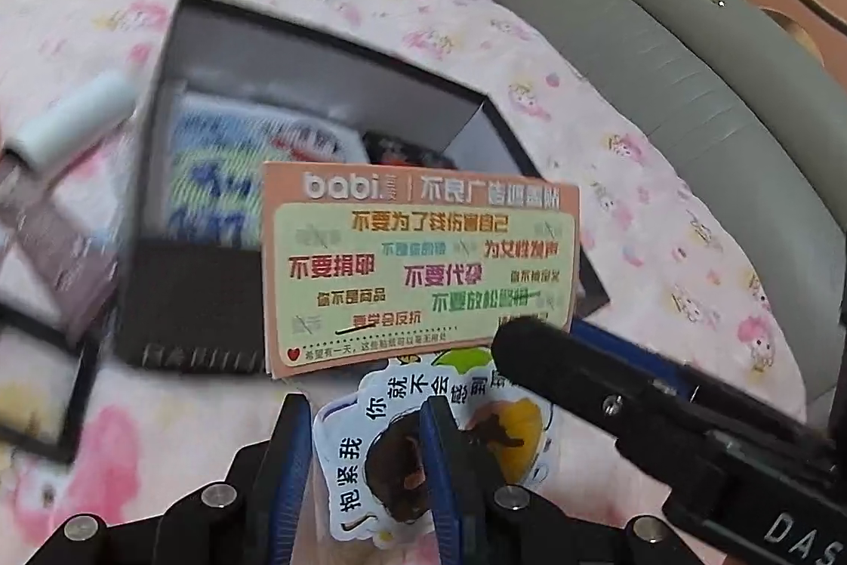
With x counting up from the image's left edge, would assigning the cartoon sticker card near column 376, row 260's x to the white roll by mistake give an x that is too large or too small? Answer in JSON.

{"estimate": "too large"}

Would a line sliding down from the top of the photo reach the cartoon sticker card near column 376, row 260 before the white roll? Answer in JSON.

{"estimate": "no"}

If I want to set a napkin beside the white roll on the side away from the cartoon sticker card near column 376, row 260, which side of the white roll is that in the image, right or left? Answer in JSON.

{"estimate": "left"}

Would `dist(the cartoon sticker card near column 376, row 260) < dist(the white roll)` evaluate to true, with dist measured from the camera? Answer in JSON.

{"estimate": "yes"}

A helper must lay a rope straight from the camera to one object. Which requires the shortest rope, the cartoon sticker card near column 376, row 260 or the white roll? Answer in JSON.

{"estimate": "the cartoon sticker card"}

